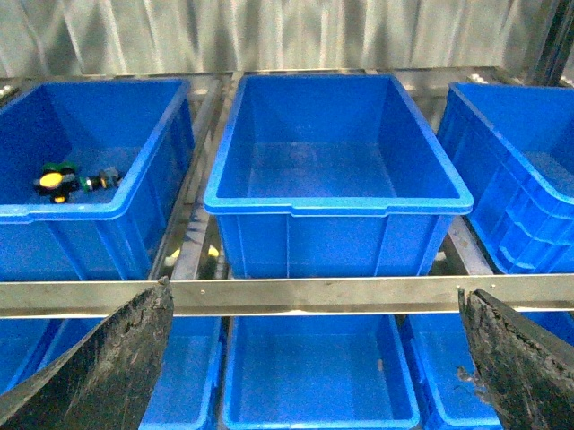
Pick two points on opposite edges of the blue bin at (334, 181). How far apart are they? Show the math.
Actual span ≈ 33.1 cm
Edges: (211, 176), (458, 176)
Span in the image = 458 − 211 = 247 px
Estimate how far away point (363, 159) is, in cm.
82.1
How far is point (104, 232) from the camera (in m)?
0.46
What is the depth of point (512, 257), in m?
0.52
